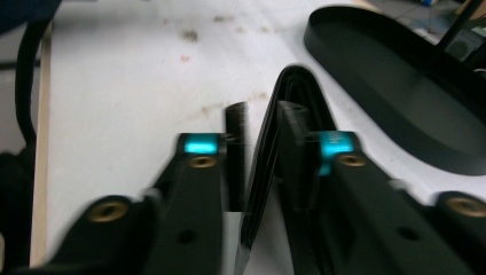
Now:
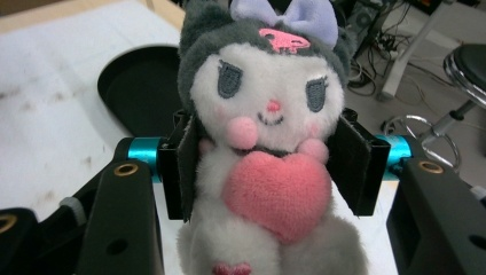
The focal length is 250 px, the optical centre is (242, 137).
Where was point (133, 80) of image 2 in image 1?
[327, 33]
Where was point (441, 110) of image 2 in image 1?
out of view
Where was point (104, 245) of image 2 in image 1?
on the gripper
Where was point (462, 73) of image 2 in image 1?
out of view
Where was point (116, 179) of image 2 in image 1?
on the gripper
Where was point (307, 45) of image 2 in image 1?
out of view
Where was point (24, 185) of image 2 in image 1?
[243, 81]
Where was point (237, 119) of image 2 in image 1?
out of view
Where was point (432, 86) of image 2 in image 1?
out of view
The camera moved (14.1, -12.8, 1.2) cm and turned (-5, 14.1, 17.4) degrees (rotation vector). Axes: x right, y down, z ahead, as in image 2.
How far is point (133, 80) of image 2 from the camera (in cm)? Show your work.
In image 1: (327, 33)
Lens distortion: small
With the camera's turn undone = (327, 33) rotated by (5, -14.1, -17.4) degrees = (228, -1)
Parallax in x = 228 - 133 = 95 px
Pixels from centre = 228 - 242 = -14 px
Depth = (focal length × move right - pixels from centre × move ahead) / parallax = (250 × 14.1 - (-14) × 1.2) / 95 = (3525 - (-16.8)) / 95 = 3541.8 / 95 = 37.3 cm
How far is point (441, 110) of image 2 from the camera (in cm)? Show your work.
In image 1: out of view, so can't triangulate
Depth ≈ 141.2 cm
